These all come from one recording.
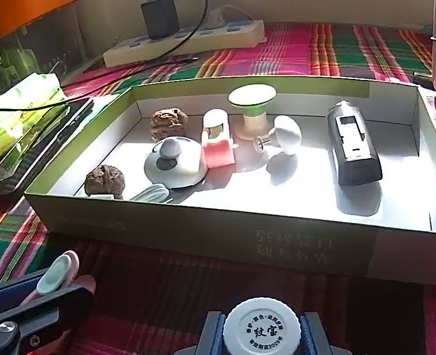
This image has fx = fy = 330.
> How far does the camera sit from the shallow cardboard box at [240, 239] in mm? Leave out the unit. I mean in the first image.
147
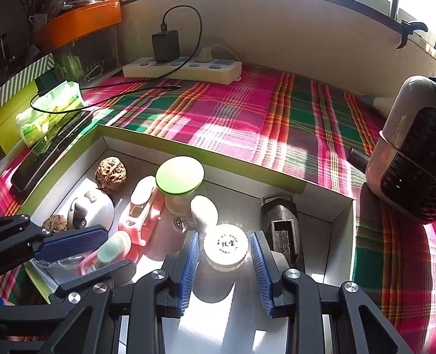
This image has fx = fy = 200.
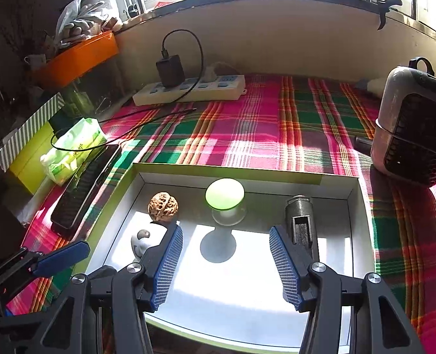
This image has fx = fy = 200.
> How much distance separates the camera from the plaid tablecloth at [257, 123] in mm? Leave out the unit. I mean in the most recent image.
285
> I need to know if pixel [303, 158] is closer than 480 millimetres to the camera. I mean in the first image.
Yes.
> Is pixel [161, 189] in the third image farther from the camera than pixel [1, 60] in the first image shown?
No.
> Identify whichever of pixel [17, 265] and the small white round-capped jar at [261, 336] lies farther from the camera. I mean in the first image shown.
pixel [17, 265]
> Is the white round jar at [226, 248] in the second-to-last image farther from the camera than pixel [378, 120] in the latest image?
No.
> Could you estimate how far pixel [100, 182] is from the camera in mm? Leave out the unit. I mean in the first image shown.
201
